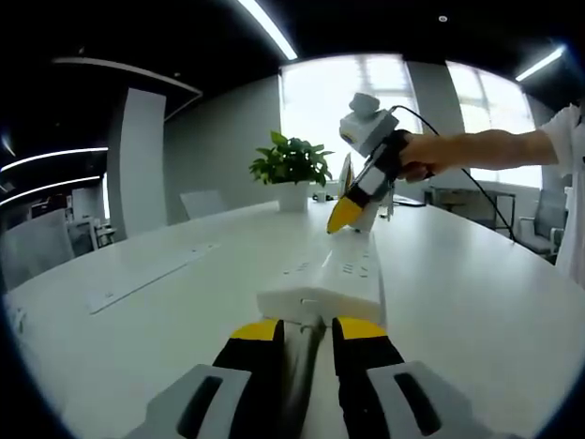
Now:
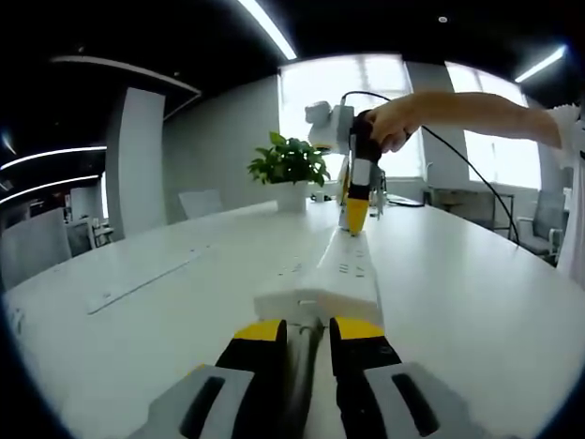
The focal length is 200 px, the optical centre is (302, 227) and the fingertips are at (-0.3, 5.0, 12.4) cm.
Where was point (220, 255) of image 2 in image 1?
[223, 255]
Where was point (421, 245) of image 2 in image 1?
[423, 244]
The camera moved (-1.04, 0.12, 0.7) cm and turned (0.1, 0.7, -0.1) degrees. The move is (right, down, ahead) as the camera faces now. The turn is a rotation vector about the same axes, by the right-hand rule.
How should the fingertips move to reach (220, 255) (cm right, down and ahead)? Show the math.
Same point in image 1: (223, 255)
Lens distortion: small
Without the rotation = (223, 255) rotated by (-0.1, -0.7, 0.1) degrees = (220, 255)
Parallax in x = 220 − 220 = 0 px, too small to triangulate
Depth by eye ≈ 32.8 cm
Right of the camera ≈ -14.4 cm
Down from the camera ≈ 5.0 cm
Offset = (right, down, depth) − fingertips = (-14.4, 5.0, 32.8) − (-0.3, 5.0, 12.4) = (-14.1, 0.0, 20.4) cm
Would the fingertips close on that exact spot? no
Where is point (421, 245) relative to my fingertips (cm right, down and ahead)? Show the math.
Same point in image 1: (423, 244)
Lens distortion: too large to triangulate
Depth by eye ≈ 28.8 cm
Right of the camera ≈ 19.7 cm
Down from the camera ≈ 3.0 cm
Offset = (right, down, depth) − fingertips = (19.7, 3.0, 28.8) − (-0.3, 5.0, 12.4) = (20.0, -2.0, 16.4) cm
Would the fingertips close on that exact spot? no
